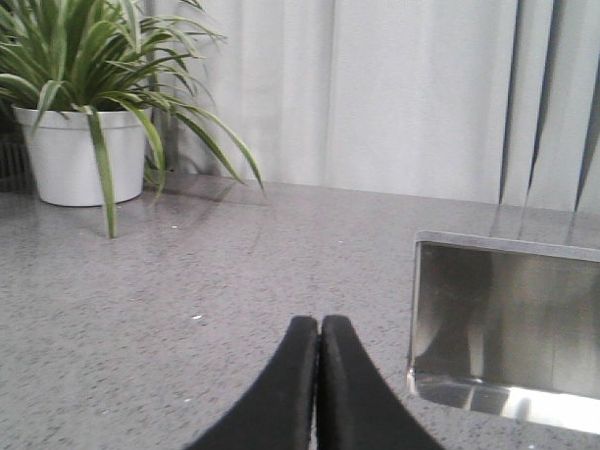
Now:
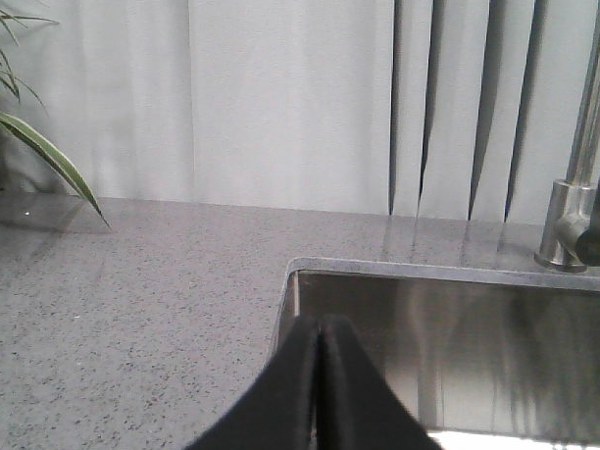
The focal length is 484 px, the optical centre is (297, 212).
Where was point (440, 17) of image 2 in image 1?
[557, 28]
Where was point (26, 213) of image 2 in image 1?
[198, 187]
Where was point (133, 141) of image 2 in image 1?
[278, 134]
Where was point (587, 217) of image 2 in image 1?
out of view
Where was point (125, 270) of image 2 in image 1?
[287, 230]
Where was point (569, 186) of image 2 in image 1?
out of view
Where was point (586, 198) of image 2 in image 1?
out of view
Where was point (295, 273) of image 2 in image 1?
[419, 243]
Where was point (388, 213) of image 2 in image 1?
[498, 202]
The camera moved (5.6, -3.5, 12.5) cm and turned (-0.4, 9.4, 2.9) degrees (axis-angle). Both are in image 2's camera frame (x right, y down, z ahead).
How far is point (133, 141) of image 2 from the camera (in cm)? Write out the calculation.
Same point in image 1: (278, 134)
Lens distortion: small
With the camera's turn undone = (278, 134) rotated by (0.4, -9.4, -2.9) degrees = (193, 132)
Parallax in x = 193 - 133 = 60 px
Pixels from centre = 193 - 297 = -104 px
Depth = (focal length * move right - pixels from centre * move ahead) / parallax = (484 * 5.6 - (-104) * 12.5) / 60 = (2710.4 - (-1300)) / 60 = 4010.4 / 60 = 66.8 cm
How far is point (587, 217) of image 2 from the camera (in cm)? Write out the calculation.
Same point in image 1: out of view, so can't triangulate
Depth ≈ 48.4 cm
